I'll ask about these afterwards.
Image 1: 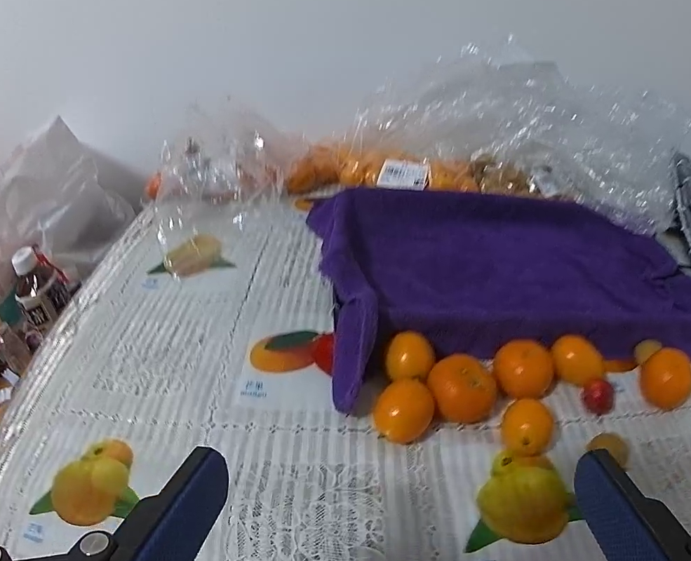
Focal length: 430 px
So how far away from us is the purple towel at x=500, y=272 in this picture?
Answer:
36.3 centimeters, roughly.
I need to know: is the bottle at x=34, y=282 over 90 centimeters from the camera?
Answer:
no
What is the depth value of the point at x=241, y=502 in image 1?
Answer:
19.7 centimeters.
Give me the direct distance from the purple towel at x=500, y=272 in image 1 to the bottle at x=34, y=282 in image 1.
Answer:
Estimated: 48.7 centimeters.
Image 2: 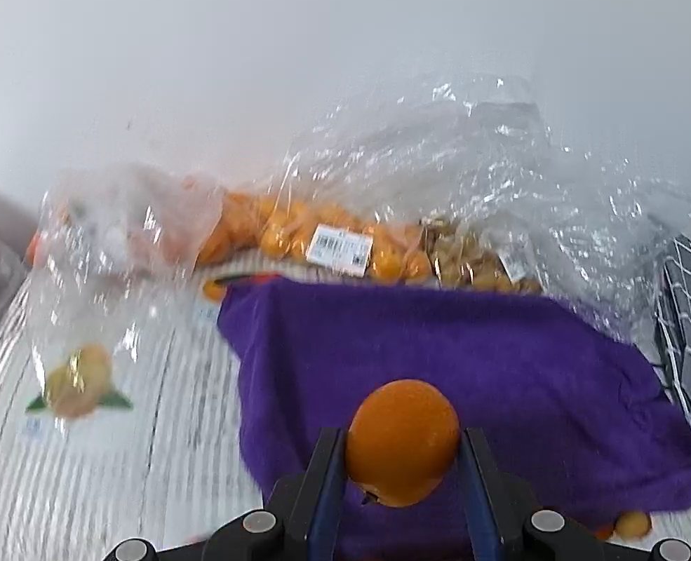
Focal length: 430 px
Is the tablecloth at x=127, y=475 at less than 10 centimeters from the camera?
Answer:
no
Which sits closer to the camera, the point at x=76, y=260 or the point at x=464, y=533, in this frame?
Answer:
That's the point at x=464, y=533.
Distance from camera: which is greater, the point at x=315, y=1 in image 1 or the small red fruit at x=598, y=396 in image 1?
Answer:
the point at x=315, y=1 in image 1
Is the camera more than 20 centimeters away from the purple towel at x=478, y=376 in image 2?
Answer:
yes
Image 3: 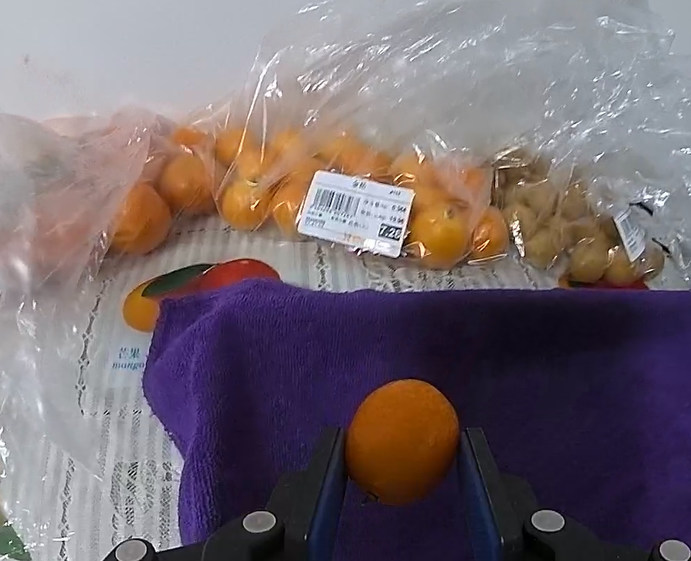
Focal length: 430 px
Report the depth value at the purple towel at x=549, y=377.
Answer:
18.6 centimeters, roughly.
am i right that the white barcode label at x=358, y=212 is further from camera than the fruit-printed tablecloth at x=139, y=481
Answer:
yes
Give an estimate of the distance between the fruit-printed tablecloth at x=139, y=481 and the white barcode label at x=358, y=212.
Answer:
Close to 16.8 centimeters.
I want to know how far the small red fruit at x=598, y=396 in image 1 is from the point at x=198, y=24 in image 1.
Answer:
It's about 61.7 centimeters.
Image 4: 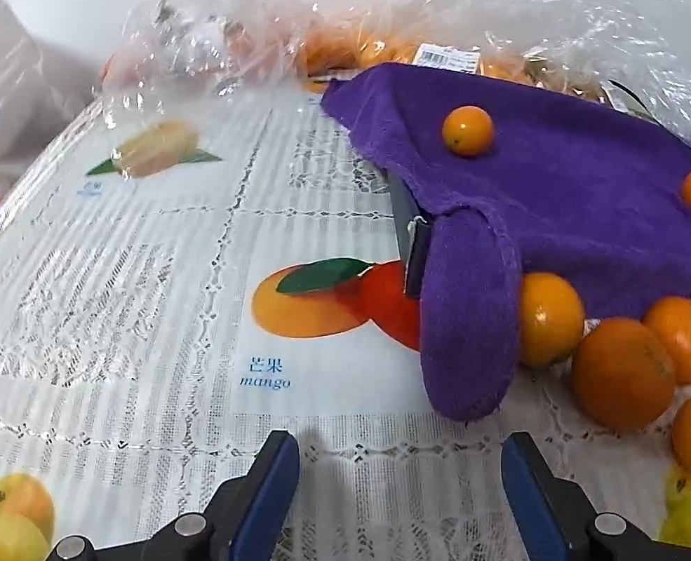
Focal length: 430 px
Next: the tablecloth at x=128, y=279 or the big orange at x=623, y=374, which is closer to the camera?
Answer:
The big orange is nearer the lens.
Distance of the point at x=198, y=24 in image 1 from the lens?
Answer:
49.2 centimeters.
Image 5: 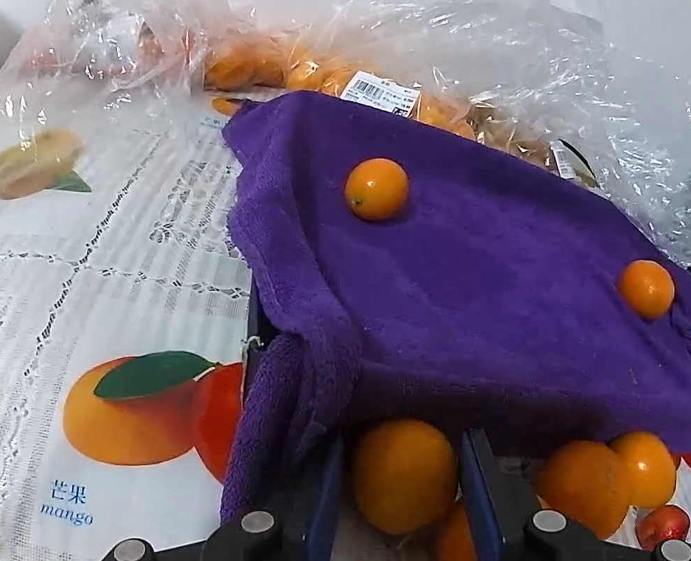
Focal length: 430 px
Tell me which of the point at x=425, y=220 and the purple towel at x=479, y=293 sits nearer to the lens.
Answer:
Pretty sure it's the purple towel at x=479, y=293.
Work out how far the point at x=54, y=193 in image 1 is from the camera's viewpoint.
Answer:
The depth is 46.4 centimeters.
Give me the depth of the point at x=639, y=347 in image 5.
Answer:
Approximately 22.2 centimeters.
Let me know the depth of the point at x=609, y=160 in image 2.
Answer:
Approximately 47.8 centimeters.
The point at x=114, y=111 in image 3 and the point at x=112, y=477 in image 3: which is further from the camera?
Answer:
I think the point at x=114, y=111 in image 3.
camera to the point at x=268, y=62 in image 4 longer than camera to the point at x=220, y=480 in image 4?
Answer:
yes
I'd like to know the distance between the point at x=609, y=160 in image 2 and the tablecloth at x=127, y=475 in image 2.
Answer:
Close to 61.1 centimeters.
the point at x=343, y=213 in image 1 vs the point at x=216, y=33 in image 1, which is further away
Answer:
The point at x=216, y=33 in image 1 is further.
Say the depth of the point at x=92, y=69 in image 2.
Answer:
Depth: 36.3 centimeters.
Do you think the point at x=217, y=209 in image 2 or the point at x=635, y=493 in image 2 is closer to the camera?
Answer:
It's the point at x=635, y=493 in image 2.
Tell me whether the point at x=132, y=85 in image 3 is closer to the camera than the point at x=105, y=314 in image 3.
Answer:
no
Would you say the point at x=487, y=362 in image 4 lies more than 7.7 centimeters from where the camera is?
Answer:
yes
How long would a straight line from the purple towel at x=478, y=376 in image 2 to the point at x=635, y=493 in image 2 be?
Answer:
My estimate is 15.3 centimeters.
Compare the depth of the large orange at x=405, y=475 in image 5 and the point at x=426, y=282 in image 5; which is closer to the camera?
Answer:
The large orange at x=405, y=475 in image 5 sits closer.
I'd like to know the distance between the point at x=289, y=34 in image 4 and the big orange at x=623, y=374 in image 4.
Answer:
They're about 34.0 centimeters apart.
